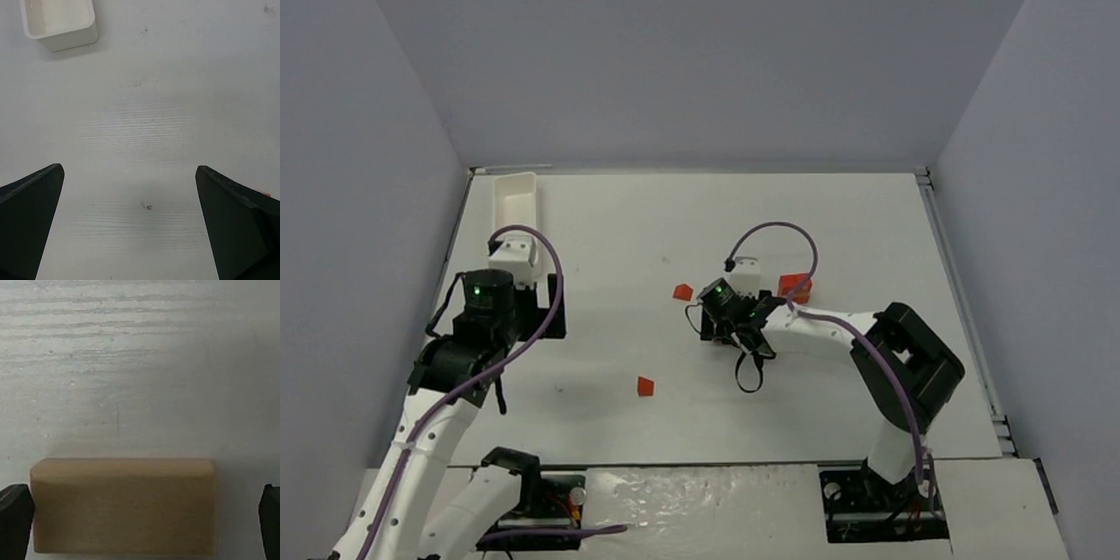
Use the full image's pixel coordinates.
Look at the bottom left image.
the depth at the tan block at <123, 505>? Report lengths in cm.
14.6

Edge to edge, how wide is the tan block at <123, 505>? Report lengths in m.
0.031

